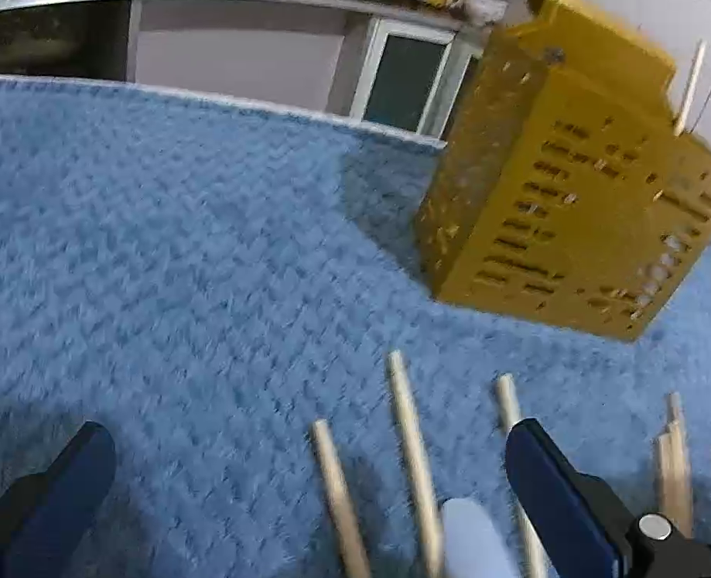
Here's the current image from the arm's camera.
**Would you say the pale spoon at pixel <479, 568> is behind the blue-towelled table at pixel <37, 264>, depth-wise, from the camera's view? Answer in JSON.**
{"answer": false}

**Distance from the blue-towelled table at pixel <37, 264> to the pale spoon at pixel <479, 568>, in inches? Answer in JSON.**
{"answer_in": 8.5}

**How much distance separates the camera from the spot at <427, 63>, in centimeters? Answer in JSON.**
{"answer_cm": 126.1}

